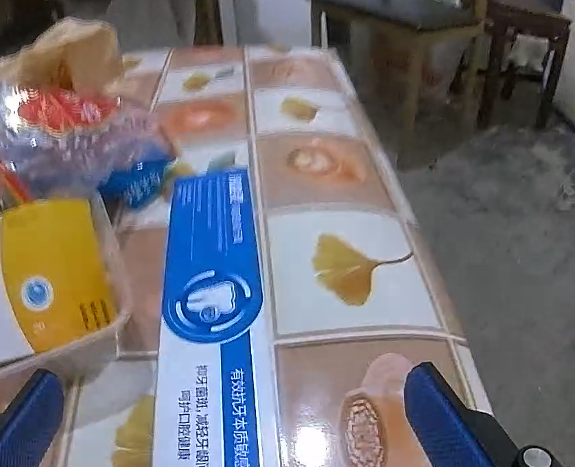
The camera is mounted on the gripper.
Give the pixel coordinates of the tiled table.

(x=346, y=256)

Can you see a wooden chair? Reply YES or NO.

YES.

distance from camera to point (x=312, y=196), in cm? Spell it out.

Twenty-eight centimetres.

